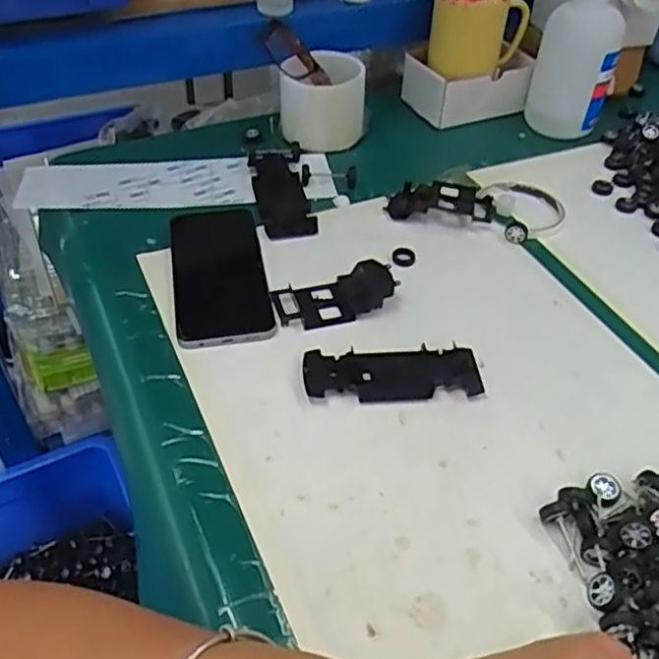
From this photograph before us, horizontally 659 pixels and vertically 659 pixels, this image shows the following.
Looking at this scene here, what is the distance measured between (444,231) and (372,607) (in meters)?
0.36

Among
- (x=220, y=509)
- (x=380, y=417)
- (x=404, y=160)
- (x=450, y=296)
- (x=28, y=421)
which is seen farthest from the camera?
(x=28, y=421)

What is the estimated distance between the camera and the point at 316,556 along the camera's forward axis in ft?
1.29

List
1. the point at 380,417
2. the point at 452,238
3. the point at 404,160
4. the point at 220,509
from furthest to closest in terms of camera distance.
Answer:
1. the point at 404,160
2. the point at 452,238
3. the point at 380,417
4. the point at 220,509

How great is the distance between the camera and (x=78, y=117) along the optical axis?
150.1 centimetres

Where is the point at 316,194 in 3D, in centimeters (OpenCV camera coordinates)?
(-1.3, -13.0, 65.5)

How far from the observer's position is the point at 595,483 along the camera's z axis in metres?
0.42

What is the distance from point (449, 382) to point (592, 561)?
0.15 metres

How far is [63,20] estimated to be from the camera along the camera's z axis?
2.136ft

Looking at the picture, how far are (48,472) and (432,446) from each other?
703 millimetres

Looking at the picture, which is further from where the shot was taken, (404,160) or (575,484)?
(404,160)

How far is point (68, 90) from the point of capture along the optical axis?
0.69 m

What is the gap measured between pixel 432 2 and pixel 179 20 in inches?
10.72

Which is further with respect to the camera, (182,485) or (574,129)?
(574,129)

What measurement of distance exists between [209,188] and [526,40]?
0.41m

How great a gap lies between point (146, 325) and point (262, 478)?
0.17 m

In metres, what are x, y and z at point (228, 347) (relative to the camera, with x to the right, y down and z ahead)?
(-0.076, 0.014, 0.515)

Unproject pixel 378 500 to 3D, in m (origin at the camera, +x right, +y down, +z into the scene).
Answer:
(0.030, 0.104, 0.418)

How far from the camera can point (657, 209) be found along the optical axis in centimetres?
64.9

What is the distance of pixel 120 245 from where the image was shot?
0.60 m

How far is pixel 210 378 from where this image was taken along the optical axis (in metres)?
0.49

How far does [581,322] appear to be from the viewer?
552 mm

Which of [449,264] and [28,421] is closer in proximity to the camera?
[449,264]
